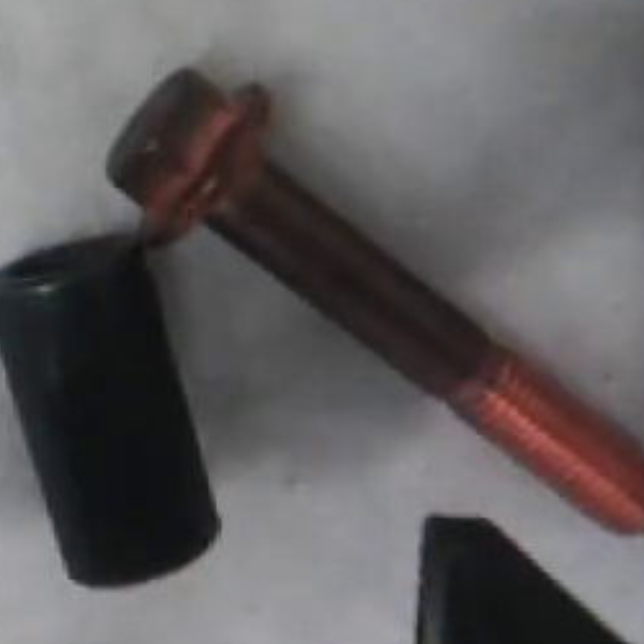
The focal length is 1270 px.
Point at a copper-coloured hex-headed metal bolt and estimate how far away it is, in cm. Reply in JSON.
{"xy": [184, 158], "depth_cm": 13.5}
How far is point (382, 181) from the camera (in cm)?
14.8
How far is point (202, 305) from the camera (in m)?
0.15
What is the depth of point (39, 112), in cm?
14.3
